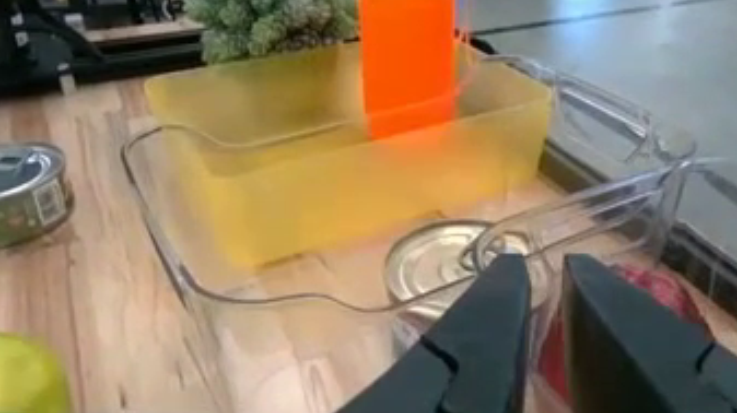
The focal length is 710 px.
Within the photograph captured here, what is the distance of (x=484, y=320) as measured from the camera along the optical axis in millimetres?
80

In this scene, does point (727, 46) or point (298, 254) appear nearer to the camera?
point (298, 254)

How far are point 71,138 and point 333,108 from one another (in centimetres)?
21.6

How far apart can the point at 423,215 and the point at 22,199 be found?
251mm

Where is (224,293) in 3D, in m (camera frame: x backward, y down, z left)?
(-0.433, 0.050, 0.081)

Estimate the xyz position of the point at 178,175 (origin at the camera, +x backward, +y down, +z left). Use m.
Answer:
(-0.538, -0.023, 0.134)

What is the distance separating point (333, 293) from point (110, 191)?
0.699 feet

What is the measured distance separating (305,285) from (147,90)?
205 millimetres

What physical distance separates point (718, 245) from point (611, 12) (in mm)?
3757

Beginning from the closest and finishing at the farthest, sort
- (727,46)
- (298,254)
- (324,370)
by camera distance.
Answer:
(324,370) → (298,254) → (727,46)

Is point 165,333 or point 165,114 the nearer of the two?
point 165,333

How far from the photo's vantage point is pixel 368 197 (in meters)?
0.460

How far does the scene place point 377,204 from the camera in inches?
18.34

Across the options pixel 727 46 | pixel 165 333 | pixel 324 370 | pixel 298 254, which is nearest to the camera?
pixel 324 370

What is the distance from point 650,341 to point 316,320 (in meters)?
0.344

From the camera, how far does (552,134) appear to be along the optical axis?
1.690 ft

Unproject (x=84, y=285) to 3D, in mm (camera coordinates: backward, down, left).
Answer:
(-448, 45, 163)

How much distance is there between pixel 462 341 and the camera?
0.244 feet

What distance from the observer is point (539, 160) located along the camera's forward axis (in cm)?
52.3

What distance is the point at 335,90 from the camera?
2.021ft

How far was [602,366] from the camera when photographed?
3.16 inches

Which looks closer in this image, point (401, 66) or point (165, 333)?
point (165, 333)

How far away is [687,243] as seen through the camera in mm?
413
